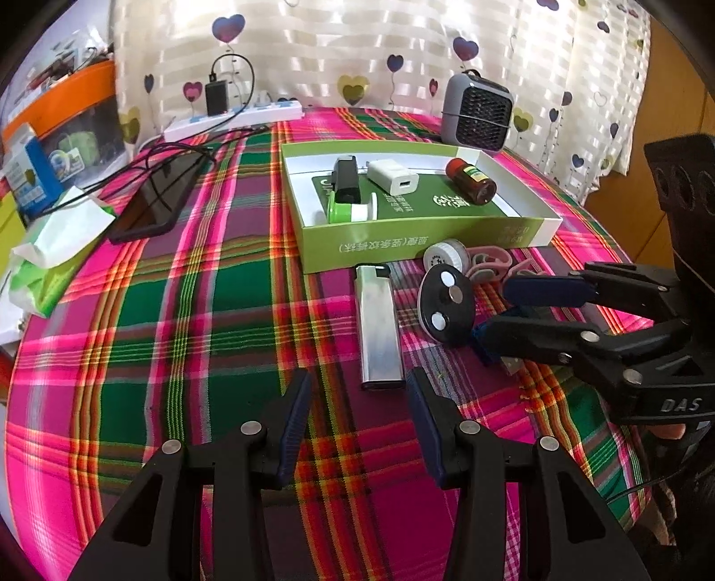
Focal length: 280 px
Prompt: Say whether the surface at (178, 292) is located less than 80mm from the camera that shot this. (yes/no)
Response: no

Prompt: Estimate the camera's range to the surface at (453, 463).
Response: 65mm

Prompt: The surface at (478, 131) farther than the surface at (168, 297) by?
Response: 179mm

Prompt: How far away from the viewer does the surface at (536, 126) sit?
Response: 542mm

Prompt: Depth estimate for the surface at (279, 133), please.
Response: 334mm

